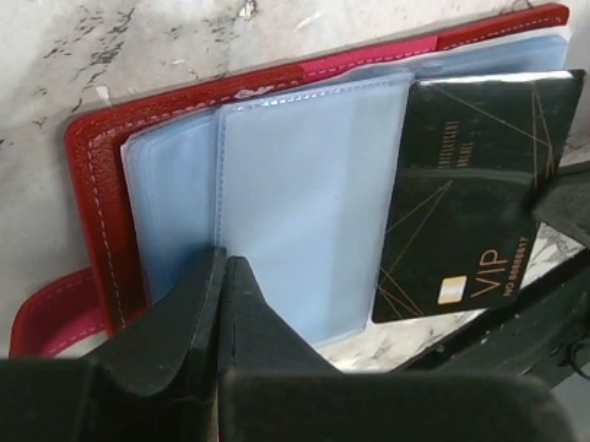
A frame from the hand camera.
the black VIP card at x=473, y=206 distance from viewpoint - 6.9 in
larger camera distance pixel x=537, y=328 or pixel x=42, y=44 - pixel x=537, y=328
distance from camera to pixel x=513, y=165 - 6.8 in
the black VIP card at x=473, y=206 to pixel x=295, y=68 dist - 3.0 in
pixel x=513, y=165 to pixel x=42, y=44 dist - 5.2 in
